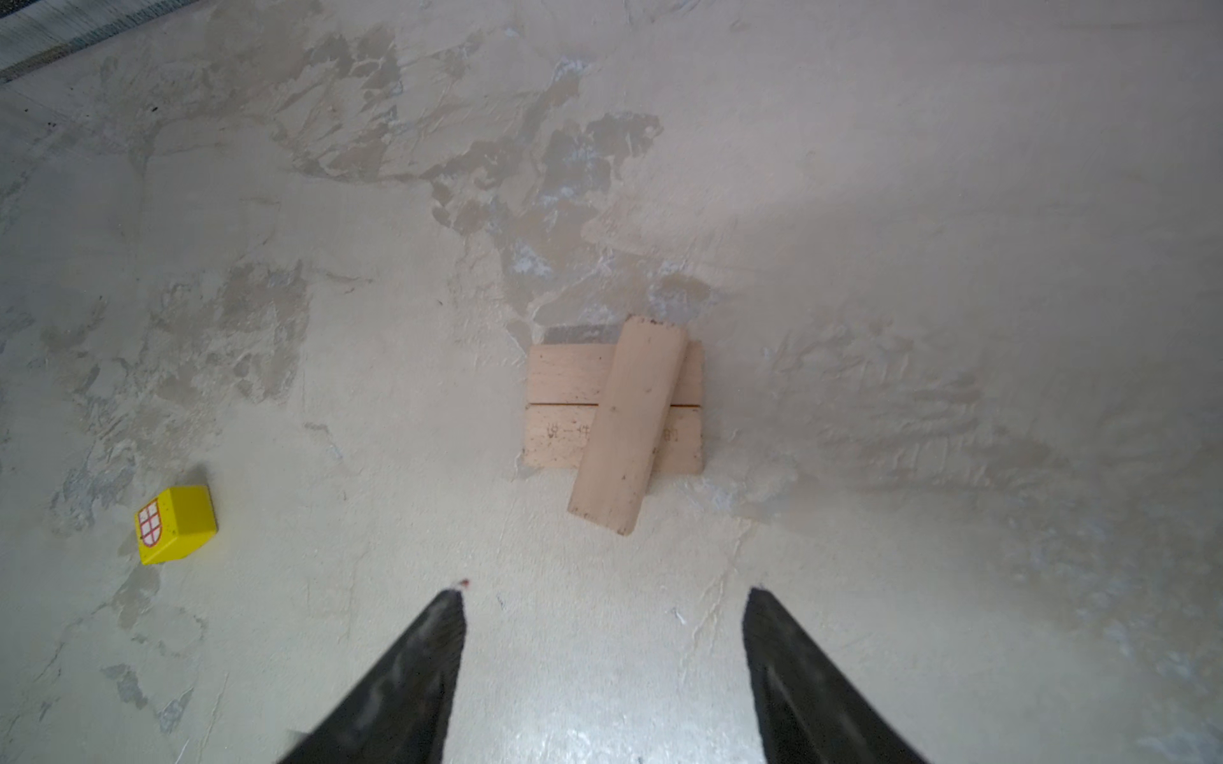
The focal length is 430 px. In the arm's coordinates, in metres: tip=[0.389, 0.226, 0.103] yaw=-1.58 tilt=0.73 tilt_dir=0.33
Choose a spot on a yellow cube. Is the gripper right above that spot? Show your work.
Yellow cube: at (176, 526)
Where the gripper would land: (660, 554)
Gap right in the picture ≈ -0.252 m
Gap up in the picture ≈ 0.006 m
Picture right, in the arm's axes = (cos(yaw), sin(yaw)) = (cos(-1.58), sin(-1.58)) = (-0.009, -1.000)
Picture up, in the arm's axes = (-sin(yaw), cos(yaw)) = (1.000, -0.009)
Move = gap right × picture right + gap up × picture up = -0.252 × (-0.009, -1.000) + 0.006 × (1.000, -0.009) = (0.008, 0.252) m
New position = tip + move = (0.389, 0.226) + (0.008, 0.252) = (0.397, 0.478) m
Length of the move = √(0.008² + 0.252²) = 0.252 m
Lined up (within 0.02 m)? 0.252 ≥ 0.02, so no
